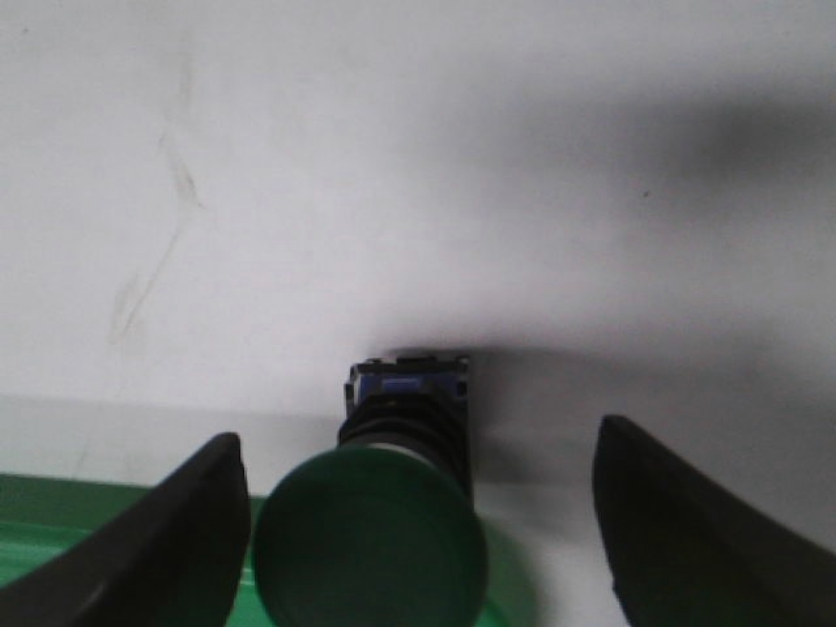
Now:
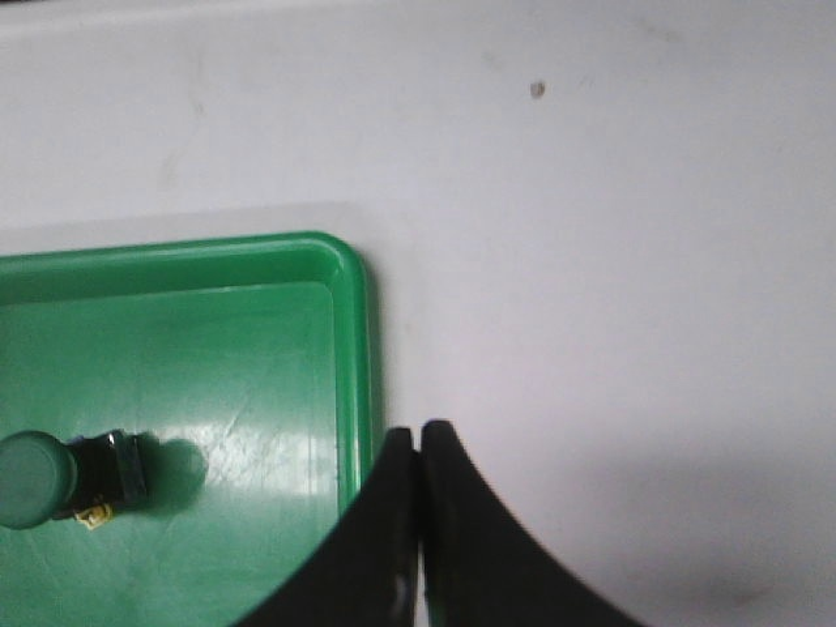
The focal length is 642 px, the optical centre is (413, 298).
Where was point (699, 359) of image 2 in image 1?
out of view
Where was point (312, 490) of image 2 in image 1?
out of view
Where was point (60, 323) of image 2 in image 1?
out of view
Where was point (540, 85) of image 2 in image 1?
out of view
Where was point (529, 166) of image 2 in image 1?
out of view
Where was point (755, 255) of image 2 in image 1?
out of view
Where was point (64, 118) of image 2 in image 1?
out of view
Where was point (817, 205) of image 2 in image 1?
out of view
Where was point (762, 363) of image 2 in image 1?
out of view
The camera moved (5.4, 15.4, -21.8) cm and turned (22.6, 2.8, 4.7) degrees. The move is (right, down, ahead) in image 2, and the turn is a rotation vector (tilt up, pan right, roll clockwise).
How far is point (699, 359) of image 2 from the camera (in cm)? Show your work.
In image 1: out of view, so can't triangulate
Depth ≈ 33.6 cm
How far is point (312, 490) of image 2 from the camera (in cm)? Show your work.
In image 1: out of view, so can't triangulate
Depth ≈ 33.2 cm
